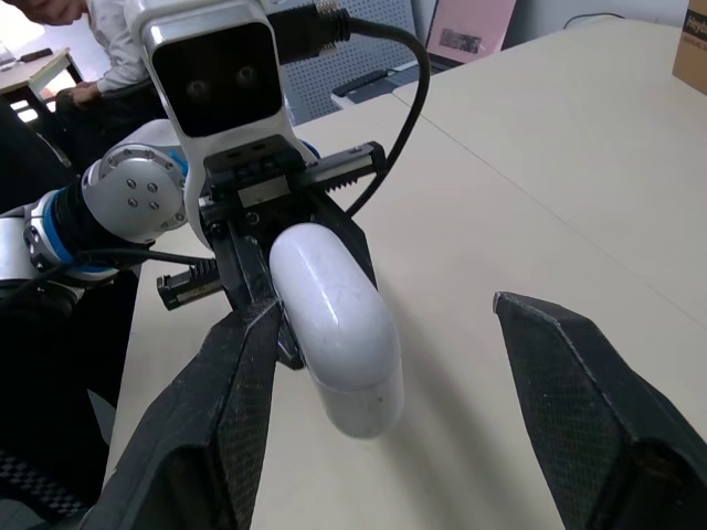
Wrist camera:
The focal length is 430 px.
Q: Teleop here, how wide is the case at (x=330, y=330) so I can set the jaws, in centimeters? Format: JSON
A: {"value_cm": 2.1}
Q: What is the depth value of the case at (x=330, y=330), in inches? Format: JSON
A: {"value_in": 3.5}
